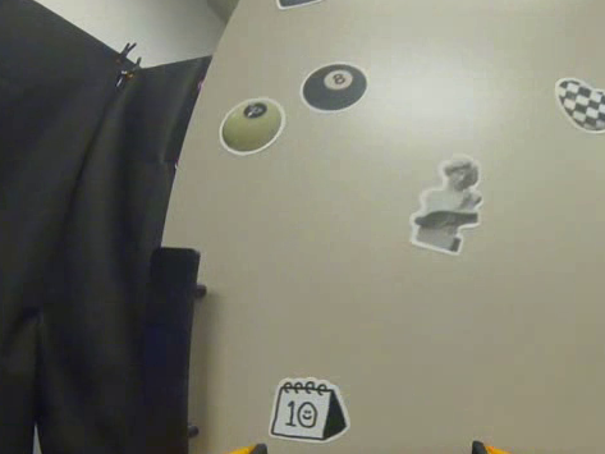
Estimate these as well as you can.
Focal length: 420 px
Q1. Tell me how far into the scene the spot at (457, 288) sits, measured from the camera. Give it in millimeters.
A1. 196mm

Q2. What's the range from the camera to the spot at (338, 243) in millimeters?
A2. 219mm

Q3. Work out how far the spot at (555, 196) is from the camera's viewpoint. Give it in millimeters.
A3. 195mm

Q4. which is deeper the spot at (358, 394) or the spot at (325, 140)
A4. the spot at (325, 140)

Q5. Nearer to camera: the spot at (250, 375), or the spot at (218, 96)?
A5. the spot at (250, 375)

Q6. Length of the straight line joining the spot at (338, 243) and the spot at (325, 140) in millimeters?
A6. 73mm

